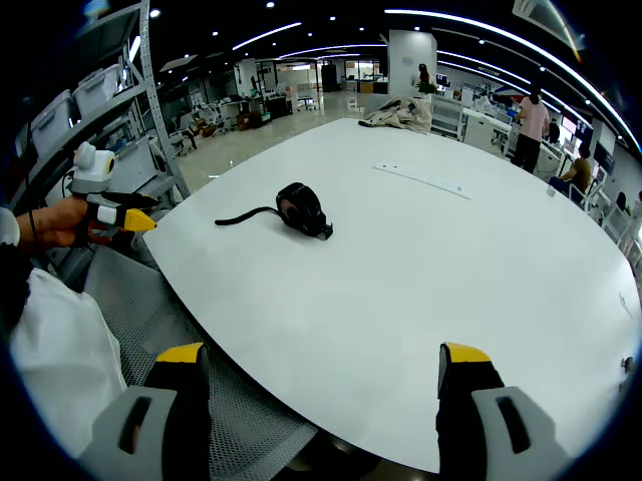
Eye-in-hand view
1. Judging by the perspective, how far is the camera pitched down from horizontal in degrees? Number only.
44
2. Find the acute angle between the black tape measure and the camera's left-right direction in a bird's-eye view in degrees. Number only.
8
